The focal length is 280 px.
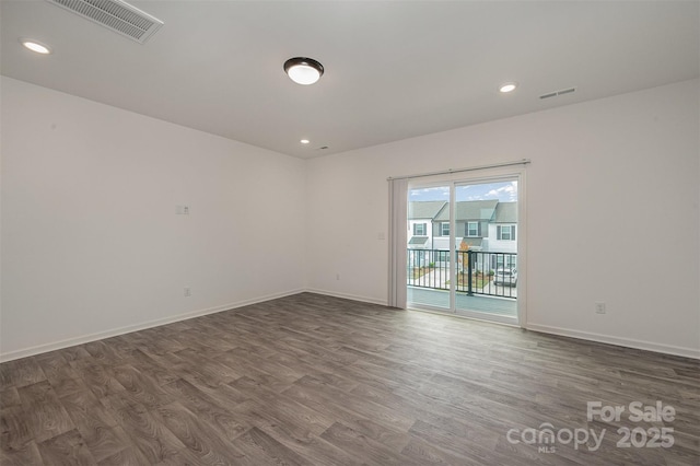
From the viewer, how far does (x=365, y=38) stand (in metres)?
2.22

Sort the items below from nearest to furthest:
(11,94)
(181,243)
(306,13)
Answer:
1. (306,13)
2. (11,94)
3. (181,243)

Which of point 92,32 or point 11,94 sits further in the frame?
point 11,94

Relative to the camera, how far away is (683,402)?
2.09 meters

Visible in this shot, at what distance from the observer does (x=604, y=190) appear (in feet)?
10.6

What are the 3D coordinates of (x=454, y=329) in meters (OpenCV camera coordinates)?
(1.40, 1.29, 3.68)

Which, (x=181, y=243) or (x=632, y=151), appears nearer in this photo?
(x=632, y=151)

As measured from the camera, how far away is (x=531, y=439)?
5.65 feet

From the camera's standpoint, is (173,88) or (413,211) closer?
(173,88)

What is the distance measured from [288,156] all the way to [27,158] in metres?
3.63

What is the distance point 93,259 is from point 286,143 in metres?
3.20

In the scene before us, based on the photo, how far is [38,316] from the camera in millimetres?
2969

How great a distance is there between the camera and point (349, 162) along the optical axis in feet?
17.9

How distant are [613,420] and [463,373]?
3.29 ft

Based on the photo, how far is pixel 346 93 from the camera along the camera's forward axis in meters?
3.11

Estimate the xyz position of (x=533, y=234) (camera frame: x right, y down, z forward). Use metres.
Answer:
(2.43, 0.02, 3.65)

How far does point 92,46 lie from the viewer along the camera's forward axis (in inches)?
92.3

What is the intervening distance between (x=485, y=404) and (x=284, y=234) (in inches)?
178

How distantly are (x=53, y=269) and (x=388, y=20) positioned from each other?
4.22 meters

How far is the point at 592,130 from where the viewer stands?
330cm

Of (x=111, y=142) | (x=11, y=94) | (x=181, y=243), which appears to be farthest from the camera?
(x=181, y=243)

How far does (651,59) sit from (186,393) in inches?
197

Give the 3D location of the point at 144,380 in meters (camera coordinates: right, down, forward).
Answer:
(-1.81, 1.30, 2.43)
